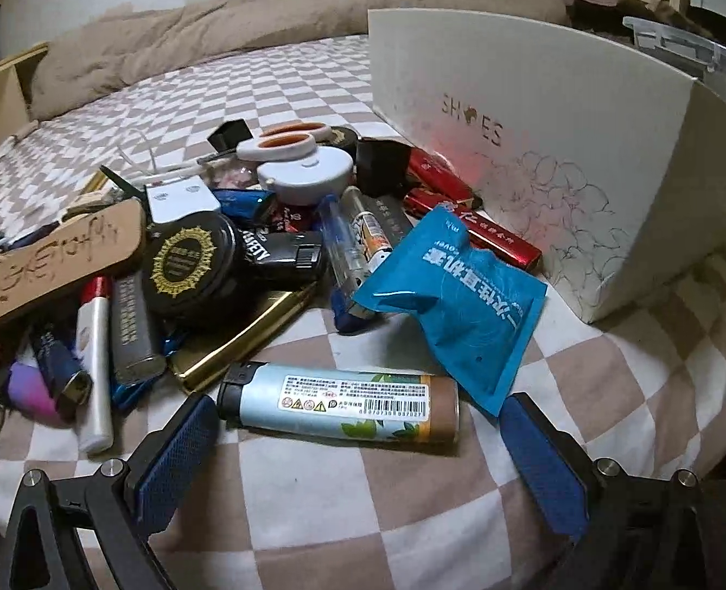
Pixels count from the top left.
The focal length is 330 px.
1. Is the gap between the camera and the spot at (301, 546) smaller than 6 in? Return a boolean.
True
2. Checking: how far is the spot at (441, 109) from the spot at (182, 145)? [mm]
roughly 253 mm
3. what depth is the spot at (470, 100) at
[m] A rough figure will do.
Close to 0.16 m.
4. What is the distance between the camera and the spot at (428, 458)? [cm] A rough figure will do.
Maybe 9 cm.
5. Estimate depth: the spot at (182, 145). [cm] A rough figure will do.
Approximately 28 cm.
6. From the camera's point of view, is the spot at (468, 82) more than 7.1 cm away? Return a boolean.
True
